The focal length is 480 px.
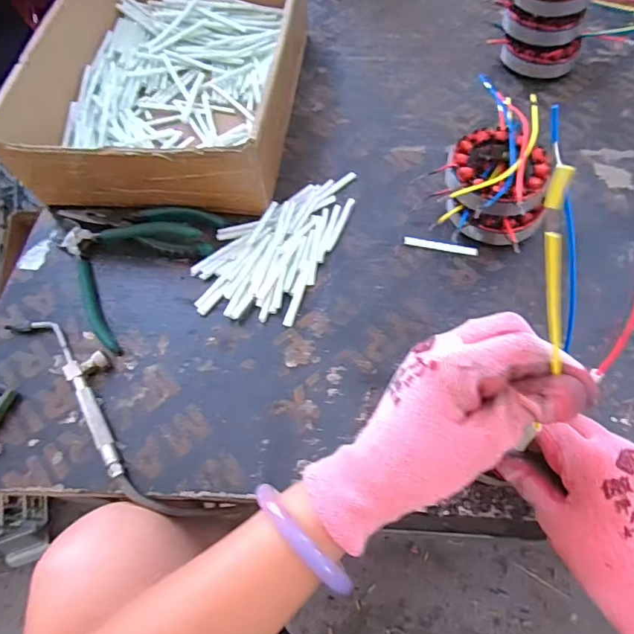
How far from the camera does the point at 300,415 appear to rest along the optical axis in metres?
0.38

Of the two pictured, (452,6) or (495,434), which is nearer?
(495,434)

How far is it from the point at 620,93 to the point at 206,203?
1.561 feet

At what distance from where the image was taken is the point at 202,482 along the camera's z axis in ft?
1.19

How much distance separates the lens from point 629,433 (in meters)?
0.35

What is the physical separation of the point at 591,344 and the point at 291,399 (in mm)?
253

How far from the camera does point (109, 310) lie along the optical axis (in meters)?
0.44

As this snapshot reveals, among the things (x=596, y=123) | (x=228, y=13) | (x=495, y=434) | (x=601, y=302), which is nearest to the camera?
(x=495, y=434)

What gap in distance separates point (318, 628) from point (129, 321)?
0.64m

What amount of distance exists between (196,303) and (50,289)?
0.448 ft

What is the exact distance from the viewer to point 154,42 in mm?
572

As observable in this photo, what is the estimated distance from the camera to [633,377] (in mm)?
367

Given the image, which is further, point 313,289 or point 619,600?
point 313,289

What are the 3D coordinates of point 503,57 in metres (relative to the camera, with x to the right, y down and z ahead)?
(0.220, -0.306, 0.546)

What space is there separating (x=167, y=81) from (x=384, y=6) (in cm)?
30.4

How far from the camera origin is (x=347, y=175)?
1.606 ft

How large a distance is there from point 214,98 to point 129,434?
37.8cm

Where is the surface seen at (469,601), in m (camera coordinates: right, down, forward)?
(0.252, 0.468, 0.779)

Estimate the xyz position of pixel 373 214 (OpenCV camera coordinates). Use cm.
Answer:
(5.5, -10.0, 46.4)

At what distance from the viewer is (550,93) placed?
1.726 feet

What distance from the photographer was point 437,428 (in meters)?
0.22

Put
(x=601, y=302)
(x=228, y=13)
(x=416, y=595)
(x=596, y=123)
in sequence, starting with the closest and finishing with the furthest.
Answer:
(x=601, y=302) < (x=596, y=123) < (x=228, y=13) < (x=416, y=595)

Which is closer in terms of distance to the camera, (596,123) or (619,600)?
(619,600)
